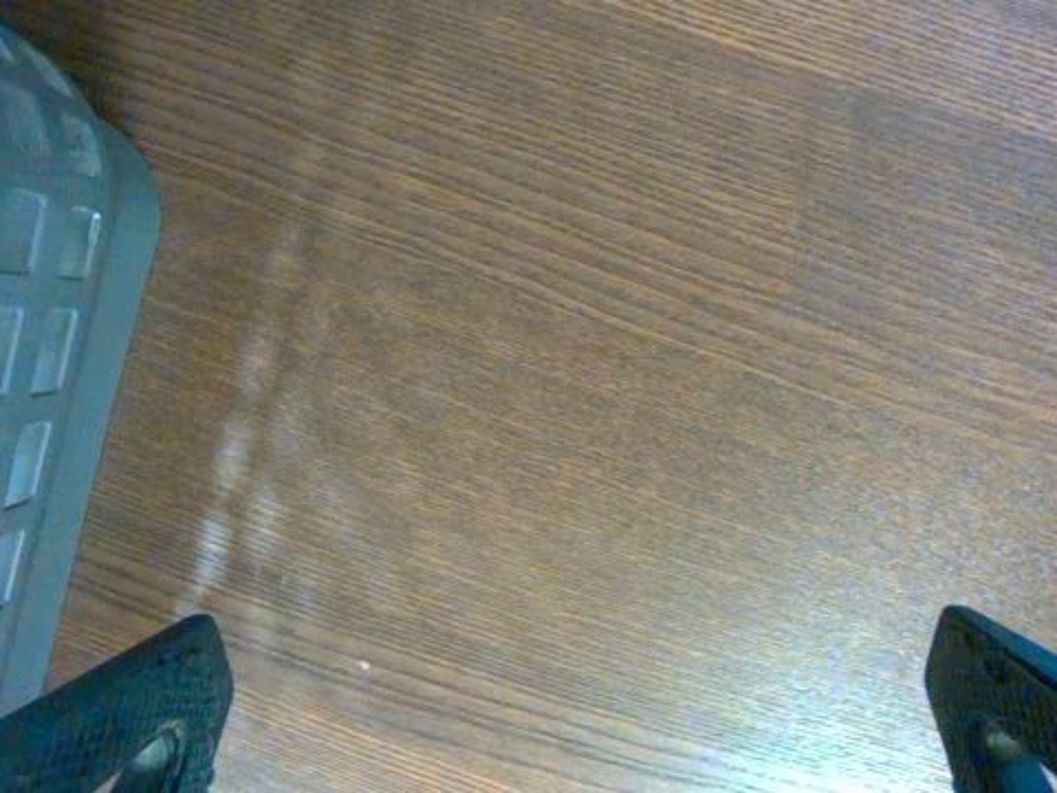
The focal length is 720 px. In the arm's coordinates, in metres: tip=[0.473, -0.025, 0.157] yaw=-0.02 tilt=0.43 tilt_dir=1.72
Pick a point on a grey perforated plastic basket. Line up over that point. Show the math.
Grey perforated plastic basket: at (16, 188)
Spot straight below the gripper: (613, 475)
Error right in the picture ≈ -0.153 m
Error up in the picture ≈ 0.083 m
Picture right, in the arm's axes = (cos(yaw), sin(yaw)) = (cos(-0.02), sin(-0.02)) = (1.000, -0.020)
Picture up, in the arm's axes = (-sin(yaw), cos(yaw)) = (0.020, 1.000)
Move = error right × picture right + error up × picture up = -0.153 × (1.000, -0.020) + 0.083 × (0.020, 1.000) = (-0.151, 0.086) m
New position = tip + move = (0.473, -0.025) + (-0.151, 0.086) = (0.322, 0.061) m
Length of the move = √((-0.151)² + 0.086²) = 0.174 m
Lined up before moving (within 0.02 m)? 0.174 ≥ 0.02, so no
